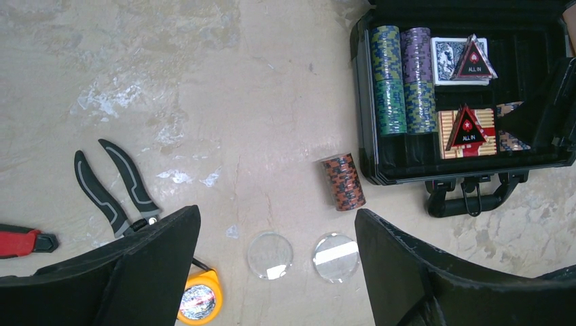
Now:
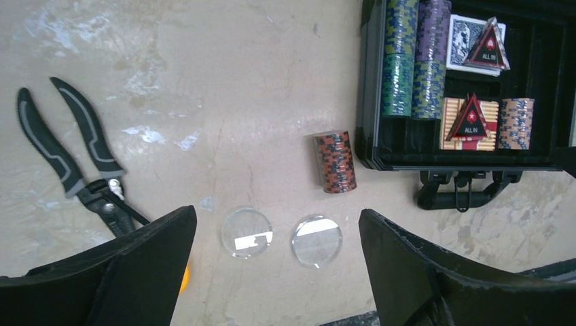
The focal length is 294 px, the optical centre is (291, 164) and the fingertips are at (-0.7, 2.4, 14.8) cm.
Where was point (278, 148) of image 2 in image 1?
[290, 175]
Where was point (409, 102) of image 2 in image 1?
[403, 121]
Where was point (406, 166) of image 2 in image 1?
[410, 178]
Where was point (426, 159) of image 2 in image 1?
[429, 169]
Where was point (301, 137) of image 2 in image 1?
[310, 163]
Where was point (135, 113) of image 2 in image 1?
[165, 159]
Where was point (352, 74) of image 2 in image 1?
[349, 102]
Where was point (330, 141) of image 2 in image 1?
[336, 164]
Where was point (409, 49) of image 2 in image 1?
[396, 74]
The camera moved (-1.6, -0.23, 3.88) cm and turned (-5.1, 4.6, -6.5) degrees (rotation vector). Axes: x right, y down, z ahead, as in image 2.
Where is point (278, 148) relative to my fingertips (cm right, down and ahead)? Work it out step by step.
Same point in image 1: (290, 175)
Lens distortion: small
Corrected for the turn = (290, 175) rotated by (5.1, -4.6, 6.5) degrees = (267, 147)
Shift in x = 267 - 278 = -11 px
Pixels from centre = 267 - 291 = -24 px
Depth = (focal length * move right - pixels from centre * move ahead) / shift = (294 * (-1.6) - (-24) * 3.88) / (-11) = (-470.4 - (-93.12)) / (-11) = -377.28 / (-11) = 34.3 cm
Right of the camera = (x - centre x) * depth / focal length = (278 - 291) * 34.3 / 294 = -1.5 cm
Down from the camera = (y - centre y) * depth / focal length = (148 - 164) * 34.3 / 294 = -1.9 cm
From the fingertips = (right, down, depth) - fingertips = (-1.5, -1.9, 34.3) - (-0.7, 2.4, 14.8) = (-0.8, -4.3, 19.5) cm
Between the fingers? no
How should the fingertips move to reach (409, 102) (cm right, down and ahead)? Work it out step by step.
Same point in image 1: (403, 121)
Lens distortion: small
Corrected for the turn = (403, 121) rotated by (5.1, -4.6, 6.5) degrees = (384, 107)
Shift in x = 384 - 409 = -25 px
Pixels from centre = 384 - 291 = 93 px
Depth = (focal length * move right - pixels from centre * move ahead) / shift = (294 * (-1.6) - 93 * 3.88) / (-25) = (-470.4 - 360.84) / (-25) = -831.24 / (-25) = 33.2 cm
Right of the camera = (x - centre x) * depth / focal length = (409 - 291) * 33.2 / 294 = 13.3 cm
Down from the camera = (y - centre y) * depth / focal length = (102 - 164) * 33.2 / 294 = -7.0 cm
From the fingertips = (right, down, depth) - fingertips = (13.3, -7.0, 33.2) - (-0.7, 2.4, 14.8) = (14.0, -9.4, 18.4) cm
Between the fingers? no
